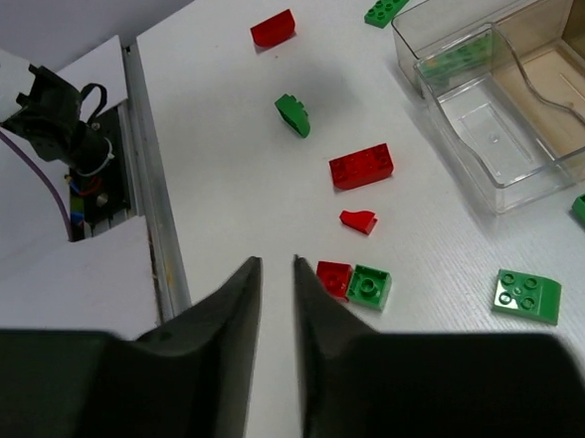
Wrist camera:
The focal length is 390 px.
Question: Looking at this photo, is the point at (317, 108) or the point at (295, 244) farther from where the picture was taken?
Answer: point at (317, 108)

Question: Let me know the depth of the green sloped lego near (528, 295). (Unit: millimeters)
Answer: 303

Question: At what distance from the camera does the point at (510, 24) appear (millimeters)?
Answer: 372

